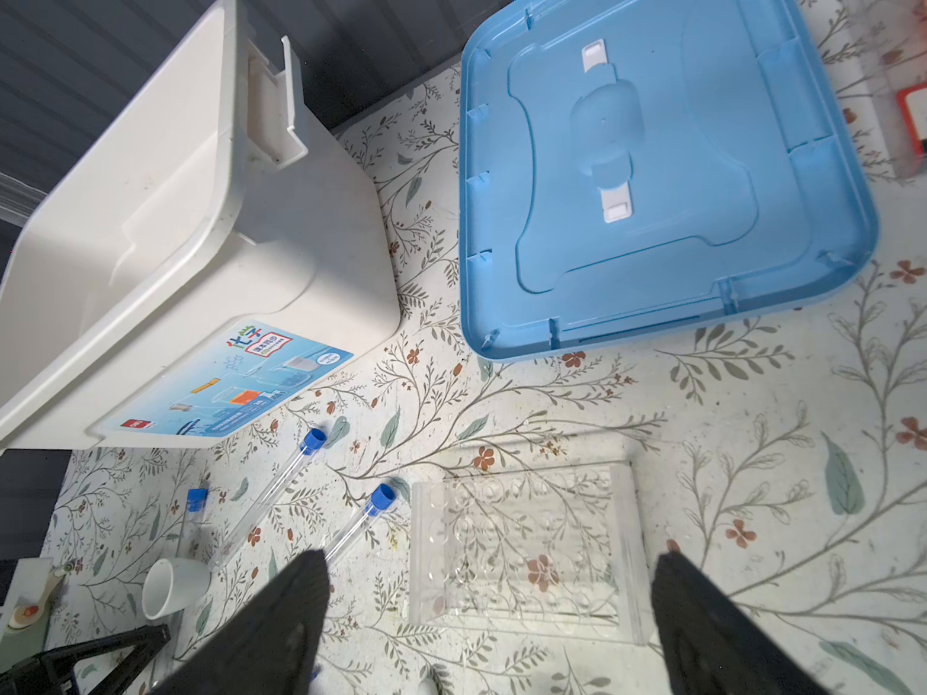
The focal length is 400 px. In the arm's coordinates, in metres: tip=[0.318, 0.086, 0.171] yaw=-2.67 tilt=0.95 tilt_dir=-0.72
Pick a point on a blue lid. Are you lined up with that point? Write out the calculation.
Blue lid: pixel (667, 196)
Where the gripper would land if lowered vertically: (615, 543)
Gap right in the picture ≈ 0.061 m
Gap up in the picture ≈ 0.197 m
Picture right, in the arm's axes = (cos(yaw), sin(yaw)) = (cos(-2.67), sin(-2.67)) = (-0.891, -0.454)
Picture up, in the arm's axes = (-sin(yaw), cos(yaw)) = (0.454, -0.891)
Move = gap right × picture right + gap up × picture up = 0.061 × (-0.891, -0.454) + 0.197 × (0.454, -0.891) = (0.035, -0.203) m
Target = tip + move = (0.318, 0.086) + (0.035, -0.203) = (0.353, -0.117) m
Distance to move = √(0.035² + (-0.203)²) = 0.206 m
Lined up (within 0.02 m)? 0.206 ≥ 0.02, so no
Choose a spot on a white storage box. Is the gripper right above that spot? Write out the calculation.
White storage box: pixel (198, 282)
Where the gripper would land if lowered vertically: (615, 543)
Gap right in the picture ≈ -0.181 m
Gap up in the picture ≈ 0.126 m
Picture right, in the arm's axes = (cos(yaw), sin(yaw)) = (cos(-2.67), sin(-2.67)) = (-0.891, -0.454)
Picture up, in the arm's axes = (-sin(yaw), cos(yaw)) = (0.454, -0.891)
Move = gap right × picture right + gap up × picture up = -0.181 × (-0.891, -0.454) + 0.126 × (0.454, -0.891) = (0.218, -0.030) m
Target = tip + move = (0.318, 0.086) + (0.218, -0.030) = (0.536, 0.056) m
Distance to move = √(0.218² + (-0.030)²) = 0.220 m
Lined up (within 0.02 m)? 0.220 ≥ 0.02, so no
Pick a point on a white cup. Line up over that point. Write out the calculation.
White cup: pixel (177, 581)
Where the gripper would land if lowered vertically: (615, 543)
Gap right in the picture ≈ -0.370 m
Gap up in the picture ≈ -0.032 m
Picture right, in the arm's axes = (cos(yaw), sin(yaw)) = (cos(-2.67), sin(-2.67)) = (-0.891, -0.454)
Picture up, in the arm's axes = (-sin(yaw), cos(yaw)) = (0.454, -0.891)
Move = gap right × picture right + gap up × picture up = -0.370 × (-0.891, -0.454) + (-0.032) × (0.454, -0.891) = (0.315, 0.196) m
Target = tip + move = (0.318, 0.086) + (0.315, 0.196) = (0.633, 0.282) m
Distance to move = √(0.315² + 0.196²) = 0.371 m
Lined up before moving (within 0.02 m)? 0.371 ≥ 0.02, so no
